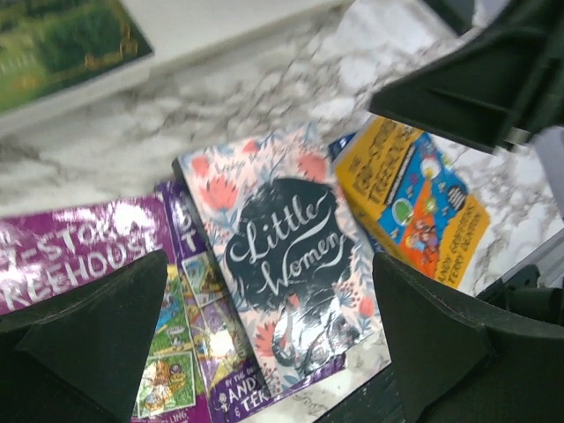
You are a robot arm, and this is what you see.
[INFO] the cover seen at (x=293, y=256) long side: 0.195m
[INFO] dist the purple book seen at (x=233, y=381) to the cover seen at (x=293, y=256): 0.109m
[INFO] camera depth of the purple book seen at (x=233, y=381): 0.270m
